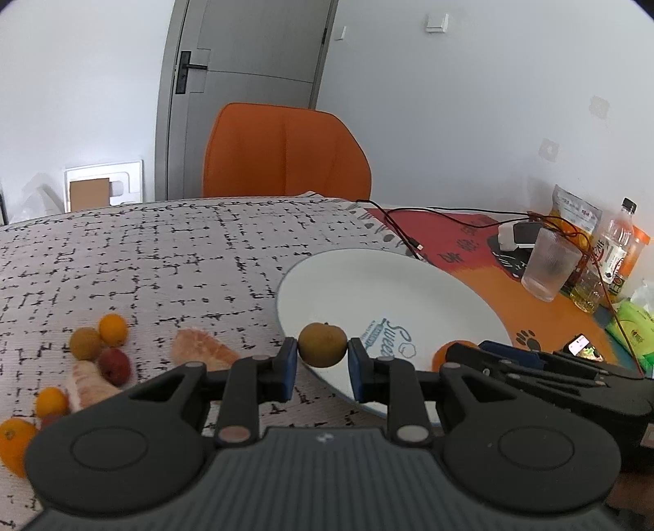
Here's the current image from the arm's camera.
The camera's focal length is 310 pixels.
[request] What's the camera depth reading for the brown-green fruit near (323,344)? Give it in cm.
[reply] 13.8 cm, roughly.
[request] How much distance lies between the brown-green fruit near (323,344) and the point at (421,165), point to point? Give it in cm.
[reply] Roughly 103.5 cm.
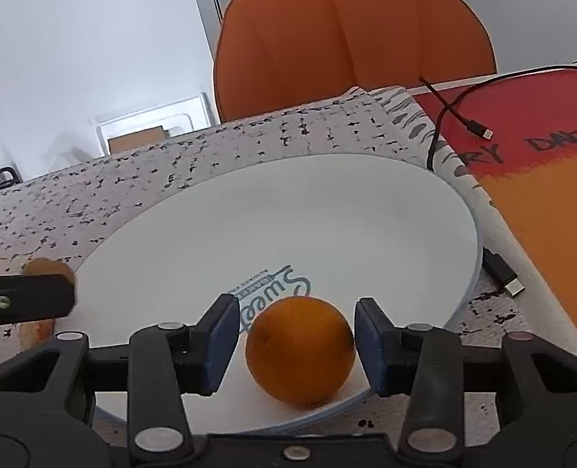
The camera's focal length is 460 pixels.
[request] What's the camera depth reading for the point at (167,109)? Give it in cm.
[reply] 170.5 cm, roughly.
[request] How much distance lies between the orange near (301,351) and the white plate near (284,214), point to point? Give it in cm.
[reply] Roughly 16.2 cm.
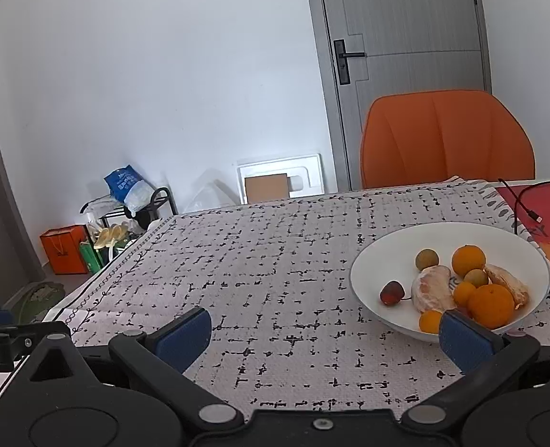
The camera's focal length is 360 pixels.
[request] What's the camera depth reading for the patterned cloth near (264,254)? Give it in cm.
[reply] 49.8 cm, roughly.
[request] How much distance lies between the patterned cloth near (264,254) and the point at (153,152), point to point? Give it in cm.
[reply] Roughly 179.9 cm.
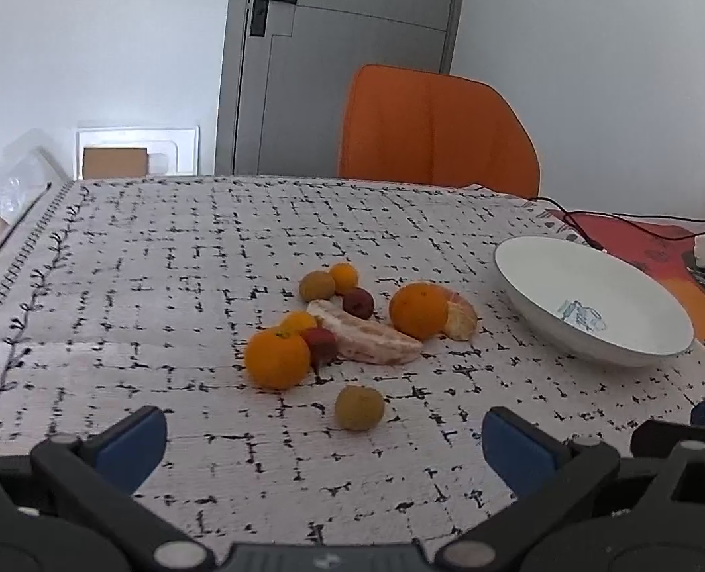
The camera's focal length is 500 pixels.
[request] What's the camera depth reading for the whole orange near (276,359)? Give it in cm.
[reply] 28.0 cm, roughly.
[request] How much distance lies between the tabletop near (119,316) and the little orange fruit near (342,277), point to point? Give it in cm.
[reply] Roughly 17.3 cm.
